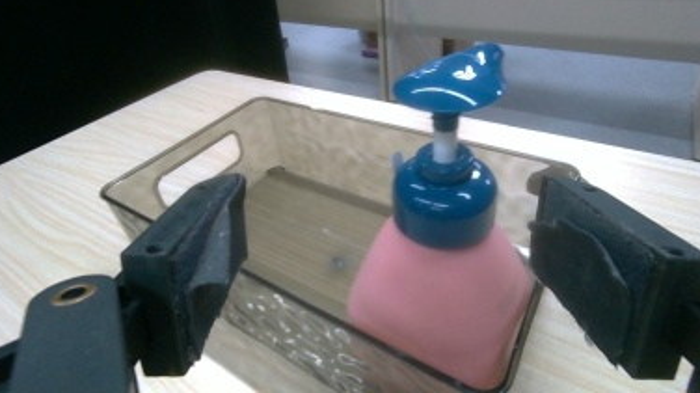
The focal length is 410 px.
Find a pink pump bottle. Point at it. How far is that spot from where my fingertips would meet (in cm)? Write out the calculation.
Where the fingertips would meet: at (382, 200), depth ≈ 11.2 cm
Pink pump bottle: at (444, 282), depth ≈ 14.5 cm
Ahead = object depth − fingertip depth = 14.5 − 11.2 = 3.3 cm
Right of the fingertips ≈ 2.5 cm
Down from the fingertips ≈ 3.2 cm
Total distance = √(ahead² + right² + down²) = √(3.3² + 2.5² + 3.2²) = 5.2 cm
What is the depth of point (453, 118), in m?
0.130
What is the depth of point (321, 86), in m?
2.212
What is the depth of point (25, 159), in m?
0.465
